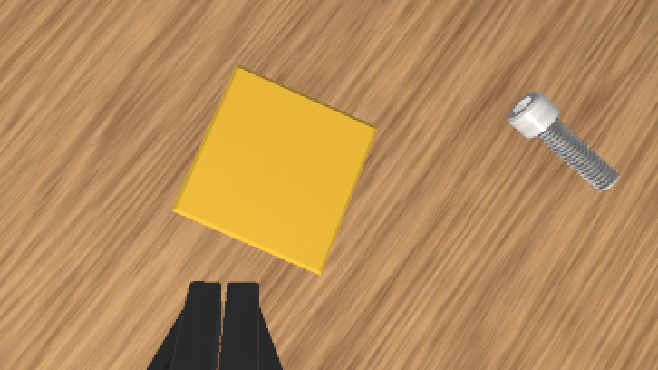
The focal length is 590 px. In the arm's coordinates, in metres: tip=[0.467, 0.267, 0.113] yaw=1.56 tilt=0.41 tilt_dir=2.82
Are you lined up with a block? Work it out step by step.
Block: pixel (276, 169)
Spot straight below the gripper: (206, 256)
Error right in the picture ≈ 0.017 m
Error up in the picture ≈ 0.028 m
Picture right, in the arm's axes = (cos(yaw), sin(yaw)) = (cos(1.56), sin(1.56)) = (0.011, 1.000)
Picture up, in the arm's axes = (-sin(yaw), cos(yaw)) = (-1.000, 0.011)
Move = error right × picture right + error up × picture up = 0.017 × (0.011, 1.000) + 0.028 × (-1.000, 0.011) = (-0.028, 0.017) m
New position = tip + move = (0.467, 0.267) + (-0.028, 0.017) = (0.439, 0.284) m
Length of the move = √((-0.028)² + 0.017²) = 0.033 m
Lined up (within 0.02 m)? 0.033 ≥ 0.02, so no
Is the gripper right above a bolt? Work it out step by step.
Bolt: pixel (561, 138)
Spot straight below the gripper: (206, 256)
Error right in the picture ≈ 0.127 m
Error up in the picture ≈ 0.042 m
Picture right, in the arm's axes = (cos(yaw), sin(yaw)) = (cos(1.56), sin(1.56)) = (0.011, 1.000)
Picture up, in the arm's axes = (-sin(yaw), cos(yaw)) = (-1.000, 0.011)
Move = error right × picture right + error up × picture up = 0.127 × (0.011, 1.000) + 0.042 × (-1.000, 0.011) = (-0.041, 0.127) m
New position = tip + move = (0.467, 0.267) + (-0.041, 0.127) = (0.426, 0.394) m
Length of the move = √((-0.041)² + 0.127²) = 0.133 m
Lined up (within 0.02 m)? 0.133 ≥ 0.02, so no
